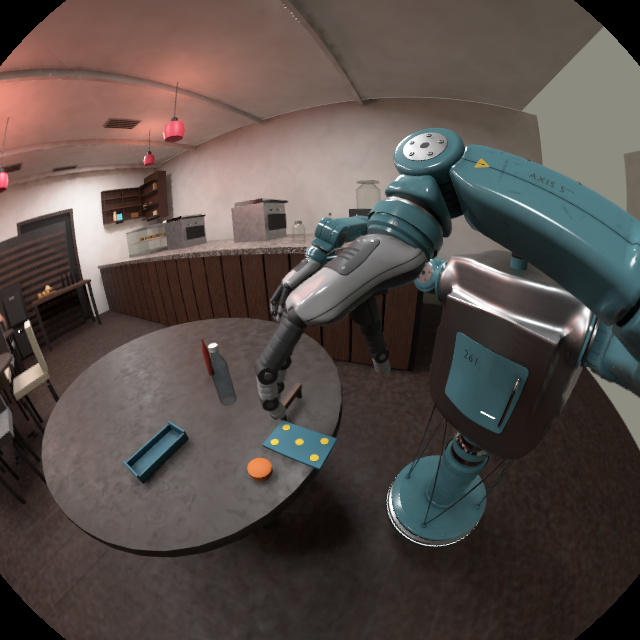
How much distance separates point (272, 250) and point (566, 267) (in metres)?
2.114

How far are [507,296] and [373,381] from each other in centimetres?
171.5

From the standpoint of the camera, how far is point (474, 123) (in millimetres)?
2247

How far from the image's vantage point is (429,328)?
2.832 m

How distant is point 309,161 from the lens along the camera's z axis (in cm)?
341.6

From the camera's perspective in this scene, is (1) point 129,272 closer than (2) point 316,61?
No

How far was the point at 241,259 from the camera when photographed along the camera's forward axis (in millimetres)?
2254

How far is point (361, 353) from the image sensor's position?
2.132m

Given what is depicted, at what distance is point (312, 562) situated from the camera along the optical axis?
718 millimetres

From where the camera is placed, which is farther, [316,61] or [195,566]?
[316,61]

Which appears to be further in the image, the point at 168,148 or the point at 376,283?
the point at 168,148

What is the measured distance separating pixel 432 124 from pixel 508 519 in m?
4.331

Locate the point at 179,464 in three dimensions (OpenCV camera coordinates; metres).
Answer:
(-0.349, 0.359, 0.469)

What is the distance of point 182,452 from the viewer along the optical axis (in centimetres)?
50.5

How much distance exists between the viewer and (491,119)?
2.098 metres

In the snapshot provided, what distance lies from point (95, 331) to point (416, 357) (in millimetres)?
5070

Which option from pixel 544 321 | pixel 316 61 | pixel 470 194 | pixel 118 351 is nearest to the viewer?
pixel 470 194

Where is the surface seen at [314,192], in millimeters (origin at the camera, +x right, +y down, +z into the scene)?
(-89, -2058, 3611)

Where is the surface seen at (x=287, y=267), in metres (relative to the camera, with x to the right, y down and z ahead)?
(-0.280, -0.452, 2.073)

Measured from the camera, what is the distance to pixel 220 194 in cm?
422.9

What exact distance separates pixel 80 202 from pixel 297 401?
6.153 meters

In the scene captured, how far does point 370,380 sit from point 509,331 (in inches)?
67.18

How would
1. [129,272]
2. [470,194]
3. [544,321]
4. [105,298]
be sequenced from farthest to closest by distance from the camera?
[105,298] → [129,272] → [544,321] → [470,194]
